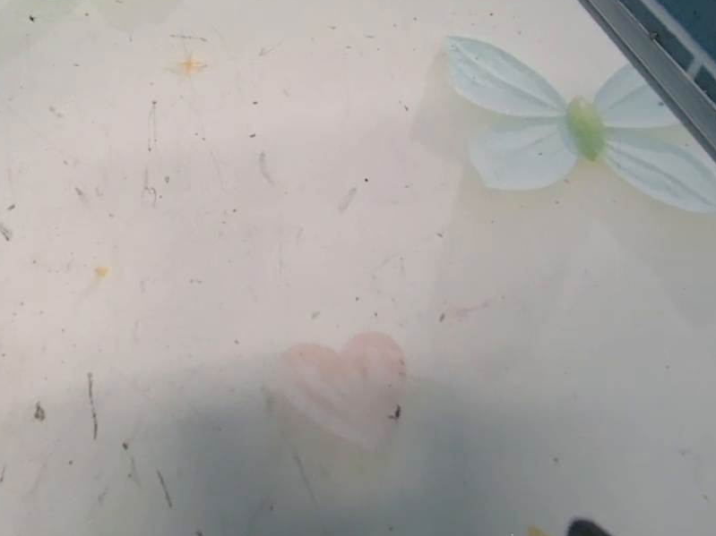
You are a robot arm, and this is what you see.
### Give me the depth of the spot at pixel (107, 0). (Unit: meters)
0.268 metres

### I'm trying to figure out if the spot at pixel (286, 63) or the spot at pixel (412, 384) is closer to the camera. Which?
The spot at pixel (412, 384)

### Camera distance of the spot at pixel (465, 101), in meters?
0.254 metres

